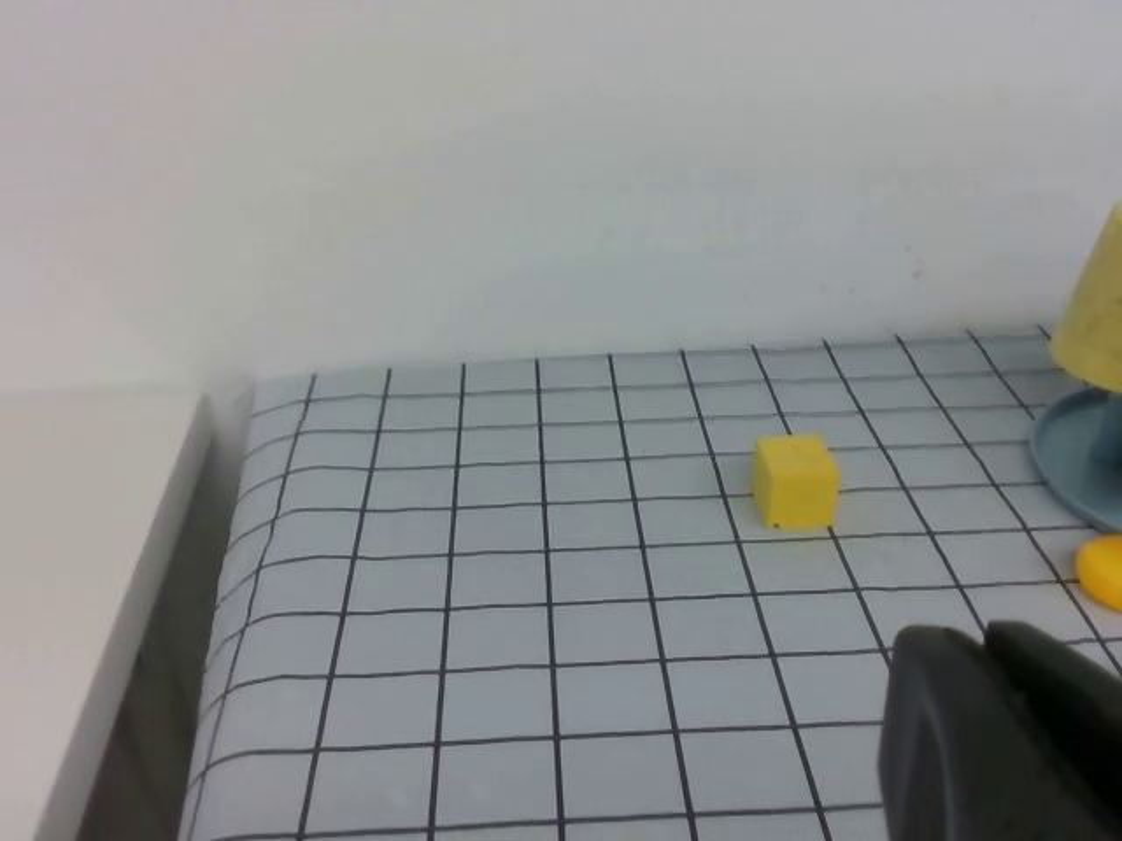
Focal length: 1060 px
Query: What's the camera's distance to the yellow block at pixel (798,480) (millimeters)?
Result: Seen from the camera, the yellow block at pixel (798,480) lies at a depth of 502 mm.
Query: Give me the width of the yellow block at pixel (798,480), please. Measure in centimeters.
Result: The real-world width of the yellow block at pixel (798,480) is close to 4.2 cm.
